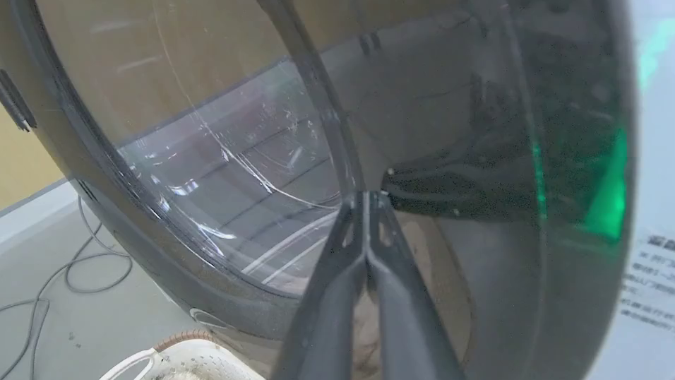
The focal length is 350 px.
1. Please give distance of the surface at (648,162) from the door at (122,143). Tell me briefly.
approx 39 cm
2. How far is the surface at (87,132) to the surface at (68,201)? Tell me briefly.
My estimate is 85 cm.
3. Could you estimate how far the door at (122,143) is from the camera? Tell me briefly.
Depth: 34 cm.
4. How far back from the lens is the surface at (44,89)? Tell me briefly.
Close to 31 cm.
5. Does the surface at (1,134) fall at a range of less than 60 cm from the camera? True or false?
False.
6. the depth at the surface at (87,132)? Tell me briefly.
The camera is 33 cm from the surface at (87,132).
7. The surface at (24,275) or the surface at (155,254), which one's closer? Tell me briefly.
The surface at (155,254) is nearer.
